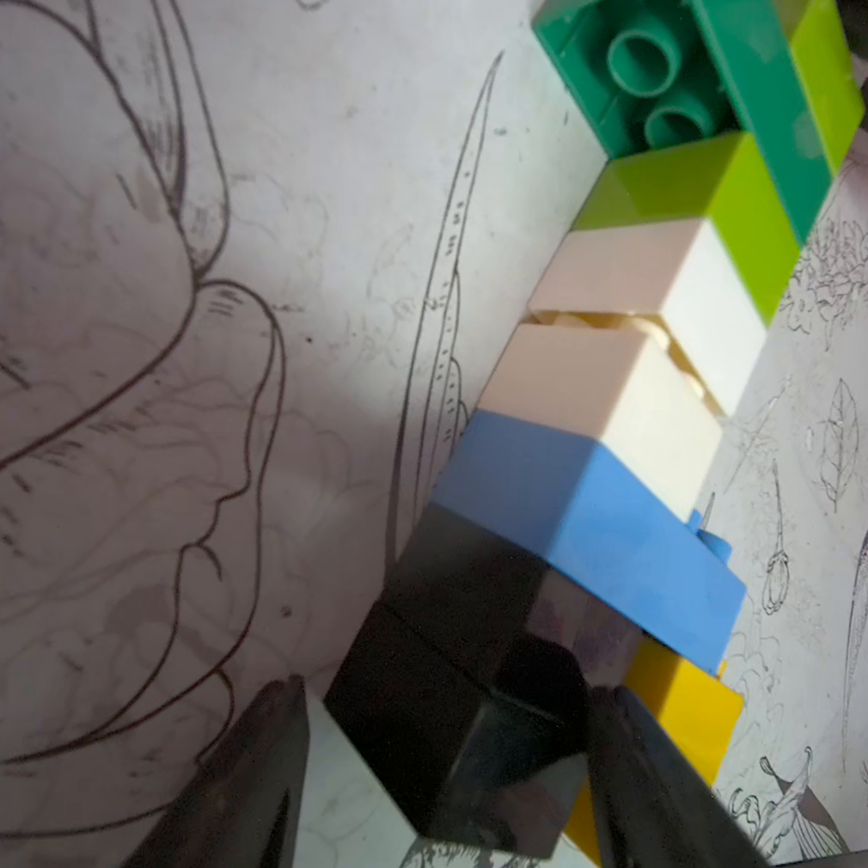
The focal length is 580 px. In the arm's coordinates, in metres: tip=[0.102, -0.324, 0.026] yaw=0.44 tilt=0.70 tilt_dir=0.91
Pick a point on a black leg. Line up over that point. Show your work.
Black leg: pixel (455, 689)
Where the gripper would land: (450, 718)
Offset right in the picture ≈ -0.002 m
Offset up in the picture ≈ 0.009 m
Picture right, in the arm's axes = (cos(yaw), sin(yaw)) = (cos(0.44), sin(0.44)) = (0.905, 0.426)
Picture up, in the arm's axes = (-sin(yaw), cos(yaw)) = (-0.426, 0.905)
Move = offset right × picture right + offset up × picture up = -0.002 × (0.905, 0.426) + 0.009 × (-0.426, 0.905) = (-0.006, 0.007) m
New position = tip + move = (0.102, -0.324) + (-0.006, 0.007) = (0.096, -0.317) m
Length of the move = √((-0.006)² + 0.007²) = 0.009 m
Lined up to begin with (within 0.02 m)? 0.009 < 0.02, so yes
